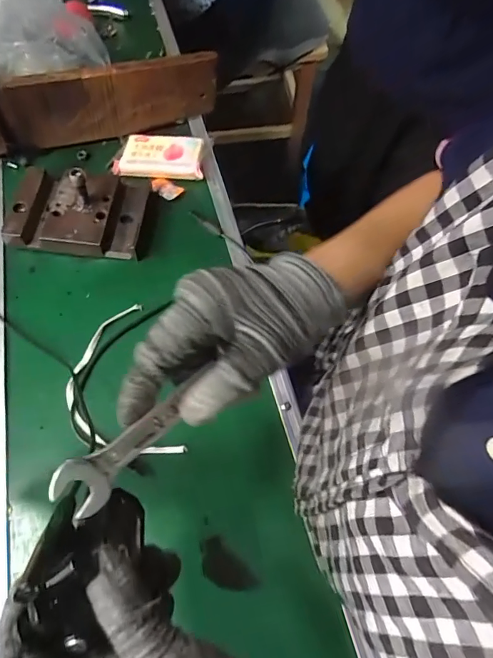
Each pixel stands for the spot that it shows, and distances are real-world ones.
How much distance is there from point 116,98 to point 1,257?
227mm

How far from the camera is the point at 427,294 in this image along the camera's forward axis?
242 mm

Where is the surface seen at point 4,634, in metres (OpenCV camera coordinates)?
(-0.108, 0.135, 0.186)

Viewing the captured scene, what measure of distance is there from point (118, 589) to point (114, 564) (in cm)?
1.1

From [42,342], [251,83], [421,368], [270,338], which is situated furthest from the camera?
[251,83]

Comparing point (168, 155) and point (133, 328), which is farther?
point (168, 155)

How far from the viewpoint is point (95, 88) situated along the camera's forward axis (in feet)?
1.550

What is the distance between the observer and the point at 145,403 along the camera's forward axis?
0.228m

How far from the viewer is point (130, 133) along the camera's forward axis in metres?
0.543

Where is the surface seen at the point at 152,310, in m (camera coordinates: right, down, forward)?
(-0.100, -0.019, 0.449)

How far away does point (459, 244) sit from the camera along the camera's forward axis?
0.744 ft

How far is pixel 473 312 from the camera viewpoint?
0.697 feet

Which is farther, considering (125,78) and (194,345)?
(125,78)

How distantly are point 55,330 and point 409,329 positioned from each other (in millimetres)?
325

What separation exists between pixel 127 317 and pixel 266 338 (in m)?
0.249

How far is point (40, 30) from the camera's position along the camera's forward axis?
1.647 ft

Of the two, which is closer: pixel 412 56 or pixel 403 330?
pixel 403 330

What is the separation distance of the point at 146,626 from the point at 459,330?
0.183m

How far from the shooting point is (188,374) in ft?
0.806

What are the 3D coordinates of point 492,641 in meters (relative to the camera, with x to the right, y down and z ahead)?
(0.084, 0.110, 0.174)

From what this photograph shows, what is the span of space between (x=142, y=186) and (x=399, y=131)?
308 mm

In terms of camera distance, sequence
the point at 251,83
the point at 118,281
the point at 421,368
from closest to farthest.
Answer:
the point at 421,368 → the point at 118,281 → the point at 251,83

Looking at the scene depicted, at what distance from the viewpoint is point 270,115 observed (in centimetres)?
140.8
